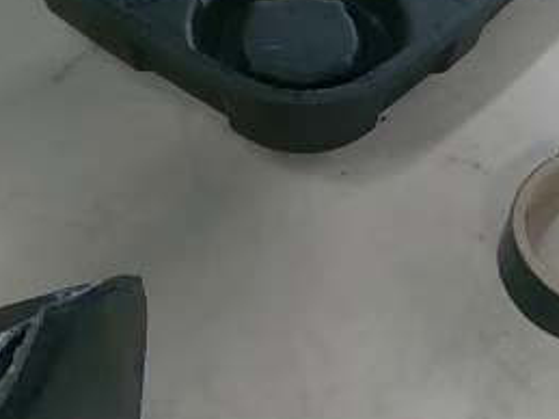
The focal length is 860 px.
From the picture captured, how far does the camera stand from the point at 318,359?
199 mm

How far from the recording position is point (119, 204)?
22.2 centimetres

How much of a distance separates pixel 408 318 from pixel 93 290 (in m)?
0.126

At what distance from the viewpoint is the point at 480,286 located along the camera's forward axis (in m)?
0.207

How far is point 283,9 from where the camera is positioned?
0.239 m

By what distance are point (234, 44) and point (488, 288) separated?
0.322 ft

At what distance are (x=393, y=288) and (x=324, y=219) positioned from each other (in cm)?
2.6

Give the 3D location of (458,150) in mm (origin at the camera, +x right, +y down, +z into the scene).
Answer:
(48, -16, 227)

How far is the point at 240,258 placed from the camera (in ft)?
0.699

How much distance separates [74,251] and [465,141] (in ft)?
0.348

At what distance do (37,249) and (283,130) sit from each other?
6.9cm

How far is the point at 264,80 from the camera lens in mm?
228

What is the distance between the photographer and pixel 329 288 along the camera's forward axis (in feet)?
0.683

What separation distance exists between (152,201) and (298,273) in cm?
4.3

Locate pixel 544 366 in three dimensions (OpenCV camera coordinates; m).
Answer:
(0.062, 0.037, 0.195)

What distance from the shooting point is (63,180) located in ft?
0.744

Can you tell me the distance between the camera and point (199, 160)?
0.227m

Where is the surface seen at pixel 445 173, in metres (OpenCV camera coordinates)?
(0.044, -0.009, 0.223)
